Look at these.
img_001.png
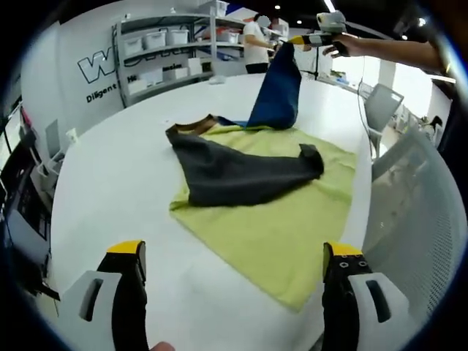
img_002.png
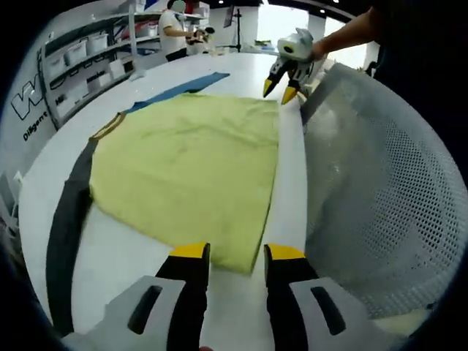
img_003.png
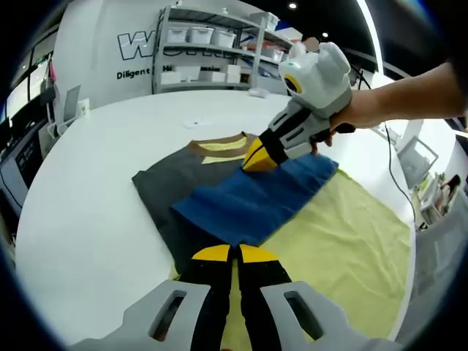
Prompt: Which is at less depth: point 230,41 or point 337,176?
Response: point 337,176

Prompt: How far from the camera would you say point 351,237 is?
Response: about 0.151 meters

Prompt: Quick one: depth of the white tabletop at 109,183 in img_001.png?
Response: about 0.256 meters

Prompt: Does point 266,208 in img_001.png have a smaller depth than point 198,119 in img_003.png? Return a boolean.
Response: true

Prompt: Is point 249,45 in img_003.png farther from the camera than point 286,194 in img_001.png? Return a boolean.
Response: true

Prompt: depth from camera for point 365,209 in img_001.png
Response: about 0.197 meters

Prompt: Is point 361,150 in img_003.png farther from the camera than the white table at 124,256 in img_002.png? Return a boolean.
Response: true

